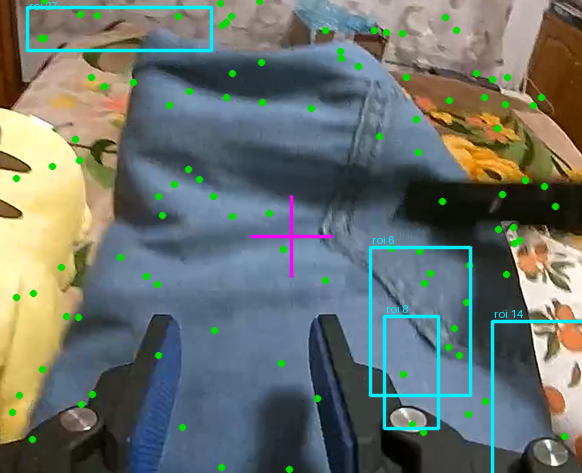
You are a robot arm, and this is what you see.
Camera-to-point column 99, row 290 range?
148 millimetres
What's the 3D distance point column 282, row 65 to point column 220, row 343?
112 millimetres
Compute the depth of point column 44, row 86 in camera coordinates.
834 millimetres
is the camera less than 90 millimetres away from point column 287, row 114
No
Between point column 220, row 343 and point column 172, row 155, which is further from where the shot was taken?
Point column 172, row 155
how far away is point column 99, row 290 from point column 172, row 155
56 millimetres
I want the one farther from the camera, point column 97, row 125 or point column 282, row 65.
Point column 97, row 125
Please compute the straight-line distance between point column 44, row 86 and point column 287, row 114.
851 millimetres
